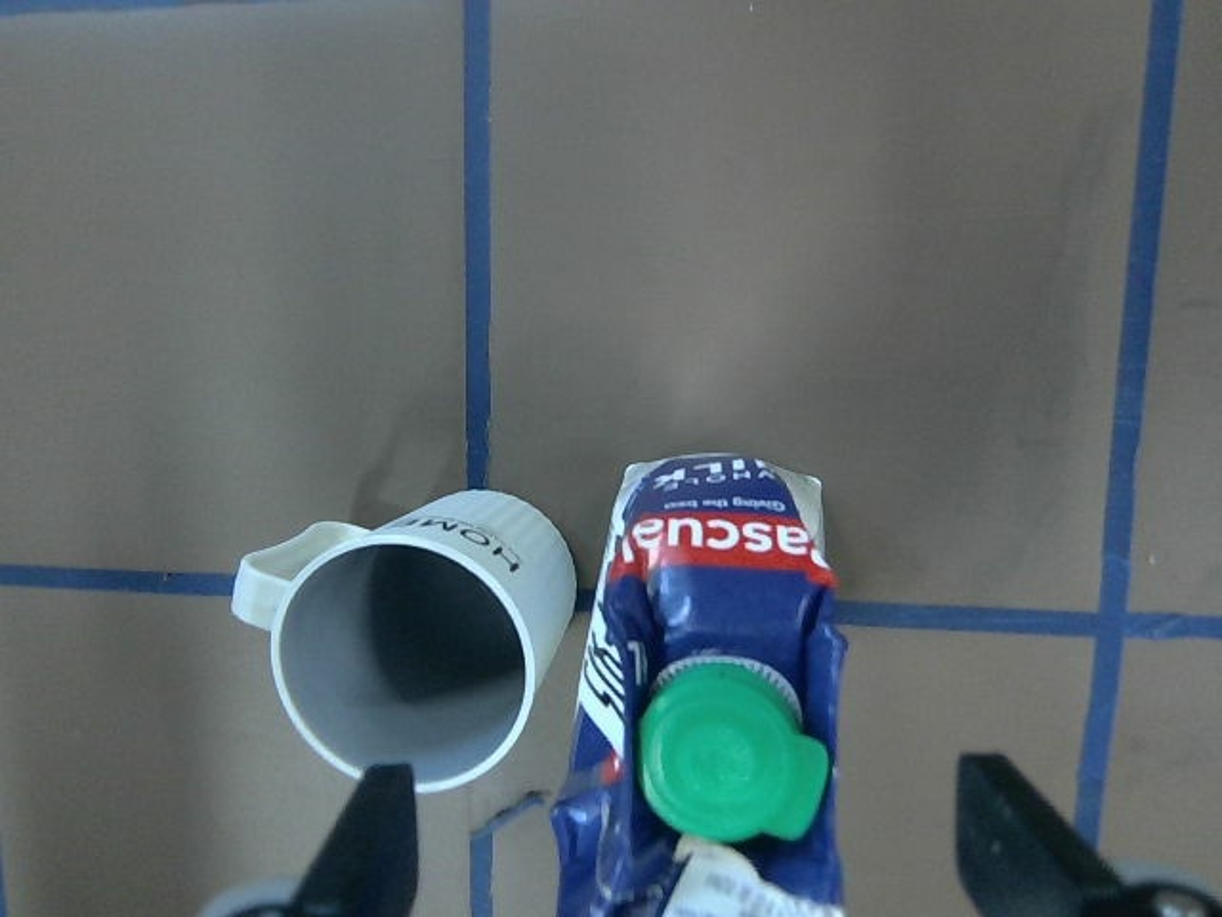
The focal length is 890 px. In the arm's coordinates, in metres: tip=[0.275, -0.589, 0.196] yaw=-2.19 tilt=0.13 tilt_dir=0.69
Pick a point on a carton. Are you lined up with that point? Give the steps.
Carton: pixel (716, 709)
Spot straight below the gripper: (681, 770)
Gap right in the picture ~ 0.007 m
Gap up in the picture ~ 0.010 m
Picture right, in the arm's axes = (cos(yaw), sin(yaw)) = (cos(-2.19), sin(-2.19)) = (-0.580, -0.814)
Picture up, in the arm's axes = (-sin(yaw), cos(yaw)) = (0.814, -0.580)
Move = gap right * picture right + gap up * picture up = 0.007 * (-0.580, -0.814) + 0.010 * (0.814, -0.580) = (0.004, -0.011) m
New position = tip + move = (0.275, -0.589) + (0.004, -0.011) = (0.279, -0.600) m
Length of the move = sqrt(0.004**2 + (-0.011)**2) = 0.012 m
Lined up (within 0.02 m)? 0.012 < 0.02, so yes
